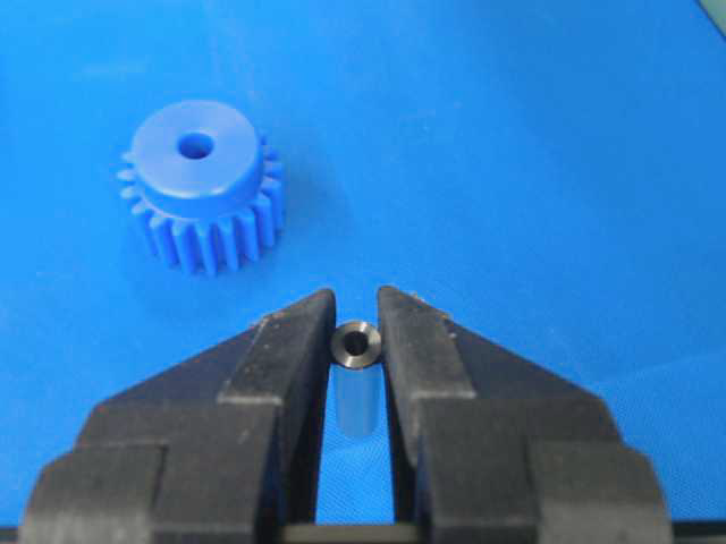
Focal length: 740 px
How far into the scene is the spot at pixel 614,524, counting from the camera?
2.7 in
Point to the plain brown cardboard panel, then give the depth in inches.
not in frame
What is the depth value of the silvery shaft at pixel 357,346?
6.2 in
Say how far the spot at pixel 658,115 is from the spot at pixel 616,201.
2.5 in
